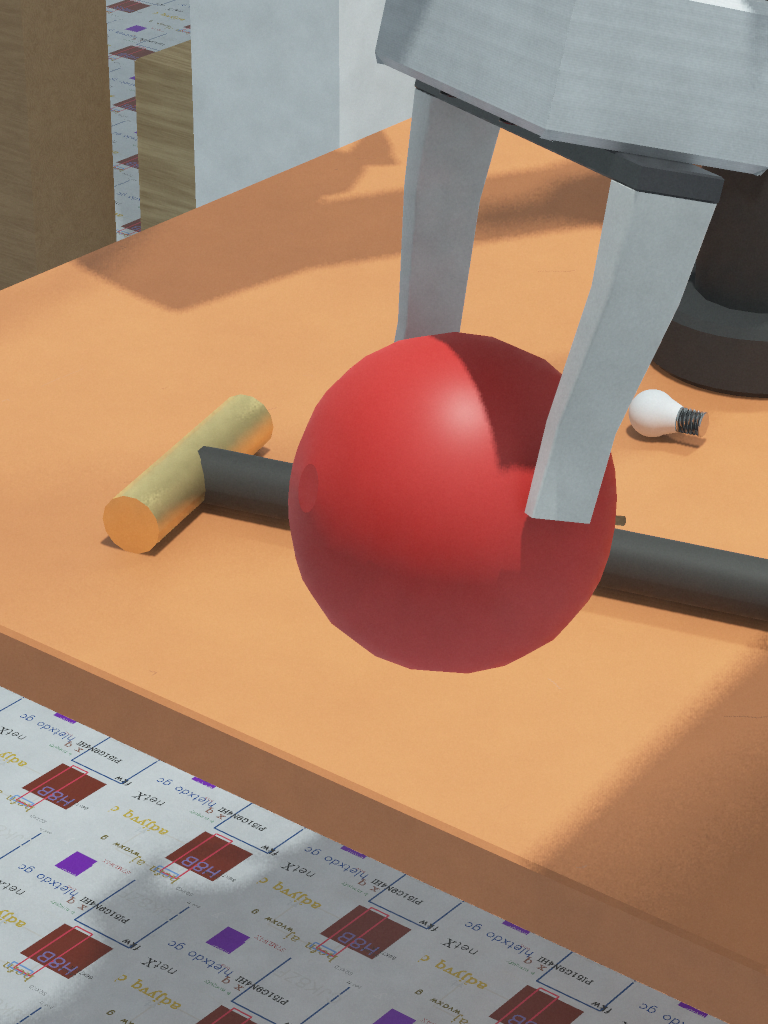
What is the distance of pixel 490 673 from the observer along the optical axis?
107.6cm

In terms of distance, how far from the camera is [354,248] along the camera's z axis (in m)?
1.467

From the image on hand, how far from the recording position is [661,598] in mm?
1121

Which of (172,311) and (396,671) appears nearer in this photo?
(396,671)

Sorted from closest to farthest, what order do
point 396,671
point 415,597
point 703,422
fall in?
point 415,597 → point 396,671 → point 703,422

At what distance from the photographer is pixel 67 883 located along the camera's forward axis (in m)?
2.283

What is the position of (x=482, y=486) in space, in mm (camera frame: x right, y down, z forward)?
(22, -6, 627)

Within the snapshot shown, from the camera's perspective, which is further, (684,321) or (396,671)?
(684,321)

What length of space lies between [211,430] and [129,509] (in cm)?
7.1

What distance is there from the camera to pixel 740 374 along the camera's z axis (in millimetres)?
1294

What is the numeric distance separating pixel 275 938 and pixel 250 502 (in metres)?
1.093

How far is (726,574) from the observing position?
1.103m

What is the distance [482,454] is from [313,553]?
5.0cm

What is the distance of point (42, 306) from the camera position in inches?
54.97

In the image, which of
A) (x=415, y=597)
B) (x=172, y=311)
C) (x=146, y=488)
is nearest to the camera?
(x=415, y=597)

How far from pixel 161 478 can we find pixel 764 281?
0.317m

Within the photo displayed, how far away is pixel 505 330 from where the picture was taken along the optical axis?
137.1 centimetres

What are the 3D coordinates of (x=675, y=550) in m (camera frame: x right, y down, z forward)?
(0.118, 0.016, 1.114)

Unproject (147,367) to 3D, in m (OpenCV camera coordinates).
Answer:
(-0.114, -0.070, 1.331)

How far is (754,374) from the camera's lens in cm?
129.2

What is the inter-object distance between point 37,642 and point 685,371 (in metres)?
0.372

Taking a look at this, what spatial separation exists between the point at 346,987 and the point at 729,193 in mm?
1037
